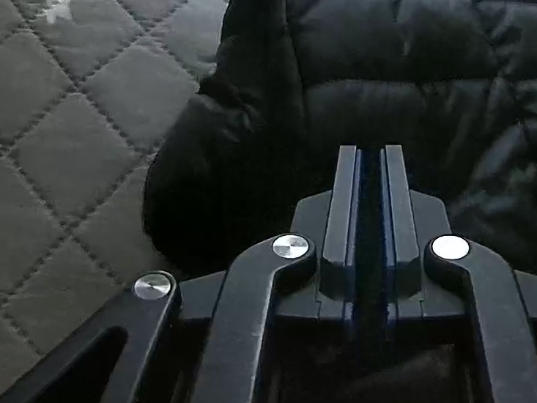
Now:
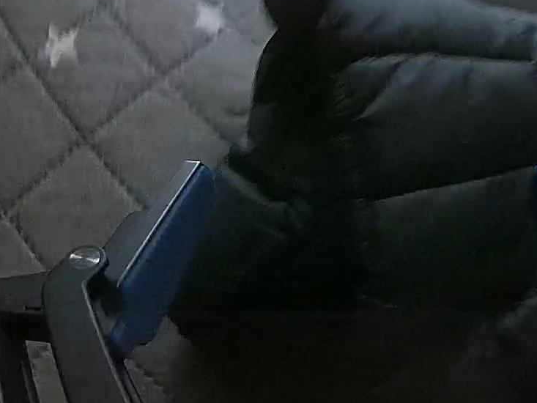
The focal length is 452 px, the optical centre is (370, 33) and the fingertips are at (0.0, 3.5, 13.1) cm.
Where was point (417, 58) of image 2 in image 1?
out of view
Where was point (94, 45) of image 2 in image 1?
[86, 8]
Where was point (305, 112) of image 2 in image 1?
[257, 36]
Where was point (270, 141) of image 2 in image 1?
[230, 61]
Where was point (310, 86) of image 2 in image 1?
[260, 14]
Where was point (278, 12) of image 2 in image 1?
out of view
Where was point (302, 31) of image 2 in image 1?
out of view
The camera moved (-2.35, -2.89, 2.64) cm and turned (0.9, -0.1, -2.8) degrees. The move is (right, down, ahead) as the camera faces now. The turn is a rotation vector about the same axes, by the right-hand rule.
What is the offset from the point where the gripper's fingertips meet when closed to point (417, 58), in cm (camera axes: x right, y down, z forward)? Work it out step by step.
Same point in image 1: out of view, so can't triangulate
Depth ≈ 20.3 cm
Right of the camera = (x − centre x) × depth / focal length = (417 − 370) × 20.3 / 452 = 2.1 cm
Down from the camera = (y − centre y) × depth / focal length = (58 − 33) × 20.3 / 452 = 1.1 cm
From the fingertips = (right, down, depth) − fingertips = (2.1, 1.1, 20.3) − (0.0, 3.5, 13.1) = (2.1, -2.4, 7.2) cm
Would the fingertips close on that exact spot? no
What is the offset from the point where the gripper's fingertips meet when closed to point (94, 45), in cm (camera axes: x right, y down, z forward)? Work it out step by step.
Same point in image 1: (86, 8)
Lens distortion: too large to triangulate
Depth ≈ 22.5 cm
Right of the camera ≈ -15.8 cm
Down from the camera ≈ 0.7 cm
From the fingertips = (right, down, depth) − fingertips = (-15.8, 0.7, 22.5) − (0.0, 3.5, 13.1) = (-15.8, -2.8, 9.4) cm
Would the fingertips close on that exact spot? no
